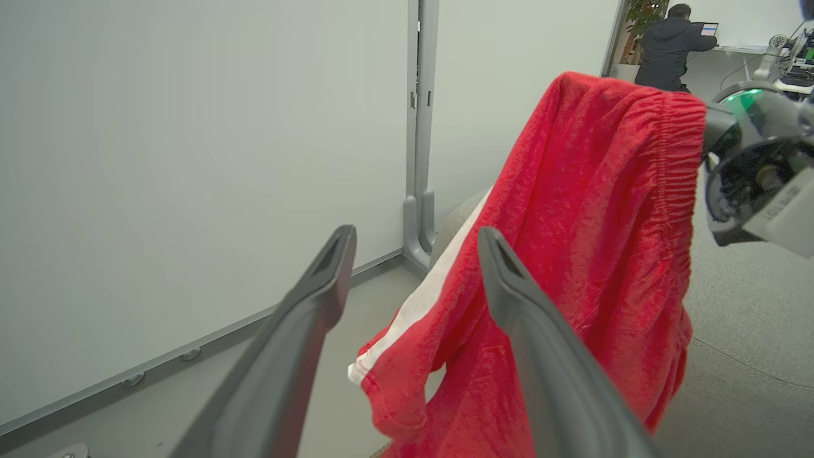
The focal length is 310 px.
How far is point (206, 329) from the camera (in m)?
0.617
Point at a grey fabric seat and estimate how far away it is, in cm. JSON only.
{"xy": [739, 415], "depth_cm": 30.2}
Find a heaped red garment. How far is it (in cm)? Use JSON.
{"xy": [617, 224], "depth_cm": 16.6}
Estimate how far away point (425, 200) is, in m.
0.882
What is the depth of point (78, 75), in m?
0.365
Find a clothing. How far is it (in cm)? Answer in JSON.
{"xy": [671, 39], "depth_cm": 257.9}
